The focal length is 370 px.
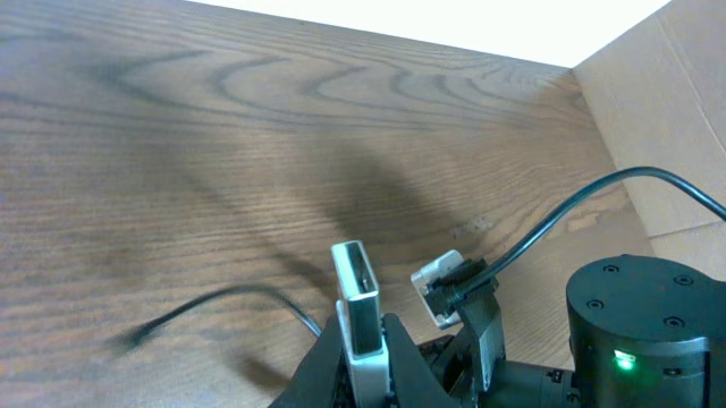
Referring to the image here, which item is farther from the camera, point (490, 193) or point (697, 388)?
point (490, 193)

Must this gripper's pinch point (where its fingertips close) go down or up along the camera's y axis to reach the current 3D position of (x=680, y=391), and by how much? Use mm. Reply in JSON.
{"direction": "down", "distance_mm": 37}

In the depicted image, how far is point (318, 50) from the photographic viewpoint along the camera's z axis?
0.466 metres

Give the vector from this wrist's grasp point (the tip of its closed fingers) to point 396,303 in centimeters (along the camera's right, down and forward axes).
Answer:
(3.4, 7.4, 30.7)

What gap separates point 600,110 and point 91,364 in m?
0.958

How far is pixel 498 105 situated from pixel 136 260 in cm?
58.5

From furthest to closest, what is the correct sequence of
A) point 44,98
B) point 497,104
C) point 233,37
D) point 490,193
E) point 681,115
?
point 681,115 → point 497,104 → point 490,193 → point 233,37 → point 44,98

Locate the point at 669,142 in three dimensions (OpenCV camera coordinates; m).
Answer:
(0.595, -0.122, 0.714)

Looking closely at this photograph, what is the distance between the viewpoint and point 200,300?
30.6 cm

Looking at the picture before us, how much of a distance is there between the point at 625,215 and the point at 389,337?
0.855m

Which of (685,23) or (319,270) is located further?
(685,23)

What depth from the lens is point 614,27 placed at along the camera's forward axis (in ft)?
2.425

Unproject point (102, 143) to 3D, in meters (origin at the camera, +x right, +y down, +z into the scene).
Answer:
(-0.221, -0.051, 0.306)

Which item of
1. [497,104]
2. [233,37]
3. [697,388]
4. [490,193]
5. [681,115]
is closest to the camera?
[697,388]

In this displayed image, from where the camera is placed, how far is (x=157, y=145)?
1.078 feet

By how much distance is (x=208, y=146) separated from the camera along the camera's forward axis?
352 millimetres

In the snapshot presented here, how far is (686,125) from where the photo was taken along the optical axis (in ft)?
2.261

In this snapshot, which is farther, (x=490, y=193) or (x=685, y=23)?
(x=685, y=23)

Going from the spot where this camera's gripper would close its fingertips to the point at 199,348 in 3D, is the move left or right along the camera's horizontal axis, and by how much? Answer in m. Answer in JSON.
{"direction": "left", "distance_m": 0.133}

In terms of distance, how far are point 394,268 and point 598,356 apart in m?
0.277

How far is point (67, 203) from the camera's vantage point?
0.280 meters

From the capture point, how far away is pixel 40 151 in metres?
0.282

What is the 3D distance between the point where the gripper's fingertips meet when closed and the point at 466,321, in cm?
14.0

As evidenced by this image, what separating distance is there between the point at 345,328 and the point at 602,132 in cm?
93.3

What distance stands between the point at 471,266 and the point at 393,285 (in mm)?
193

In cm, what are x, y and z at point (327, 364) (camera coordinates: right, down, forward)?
(-0.7, 2.9, 6.7)

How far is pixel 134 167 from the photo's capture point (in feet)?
1.027
